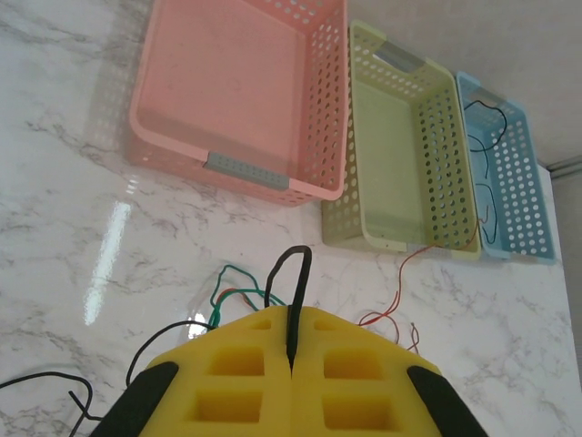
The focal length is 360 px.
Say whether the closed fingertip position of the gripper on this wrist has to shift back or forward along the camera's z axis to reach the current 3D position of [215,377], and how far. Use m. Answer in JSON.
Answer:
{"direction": "back", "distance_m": 0.034}

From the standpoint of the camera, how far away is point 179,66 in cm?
38.9

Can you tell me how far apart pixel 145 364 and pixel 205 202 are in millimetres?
162

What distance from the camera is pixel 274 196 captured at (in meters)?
0.381

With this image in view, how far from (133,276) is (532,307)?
0.695 meters

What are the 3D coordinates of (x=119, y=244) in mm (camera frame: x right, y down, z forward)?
(-153, 24, 319)

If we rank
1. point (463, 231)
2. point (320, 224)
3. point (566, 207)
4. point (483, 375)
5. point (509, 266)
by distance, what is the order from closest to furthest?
point (320, 224) < point (463, 231) < point (483, 375) < point (509, 266) < point (566, 207)

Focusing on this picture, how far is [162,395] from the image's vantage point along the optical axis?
5.7 centimetres

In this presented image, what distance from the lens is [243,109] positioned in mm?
420

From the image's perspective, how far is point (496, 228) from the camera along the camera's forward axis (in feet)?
2.131

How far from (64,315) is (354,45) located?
1.496 ft

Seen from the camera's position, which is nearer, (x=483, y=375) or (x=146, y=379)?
(x=146, y=379)

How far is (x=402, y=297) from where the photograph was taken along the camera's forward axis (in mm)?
487

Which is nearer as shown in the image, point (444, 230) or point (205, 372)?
point (205, 372)

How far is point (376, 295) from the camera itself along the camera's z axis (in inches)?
18.25

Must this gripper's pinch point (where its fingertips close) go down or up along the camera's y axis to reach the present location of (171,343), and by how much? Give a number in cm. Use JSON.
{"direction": "down", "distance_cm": 8.5}

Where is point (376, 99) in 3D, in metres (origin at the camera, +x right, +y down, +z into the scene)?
(0.138, -0.186, 0.556)

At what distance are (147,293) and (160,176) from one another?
0.115 metres

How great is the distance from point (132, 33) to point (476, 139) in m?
0.595

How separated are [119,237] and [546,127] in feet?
2.810

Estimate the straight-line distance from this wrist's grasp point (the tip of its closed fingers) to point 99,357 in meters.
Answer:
0.265

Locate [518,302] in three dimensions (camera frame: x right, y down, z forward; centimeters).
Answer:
(41.6, 15.4, 63.7)

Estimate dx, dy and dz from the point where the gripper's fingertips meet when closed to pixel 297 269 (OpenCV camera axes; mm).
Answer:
(9, 30, 315)

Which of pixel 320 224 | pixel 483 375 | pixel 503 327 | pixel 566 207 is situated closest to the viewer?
pixel 320 224

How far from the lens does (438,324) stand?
0.512 meters

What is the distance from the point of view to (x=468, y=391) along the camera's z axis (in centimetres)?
51.3

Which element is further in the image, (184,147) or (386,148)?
(386,148)
